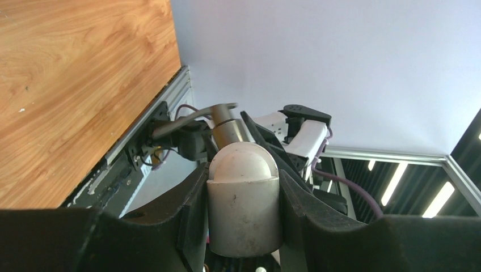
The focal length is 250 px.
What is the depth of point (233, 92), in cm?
82.5
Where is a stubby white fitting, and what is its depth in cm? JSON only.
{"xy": [243, 182], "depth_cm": 10.4}
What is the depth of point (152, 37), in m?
0.556
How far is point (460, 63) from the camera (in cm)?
68.0
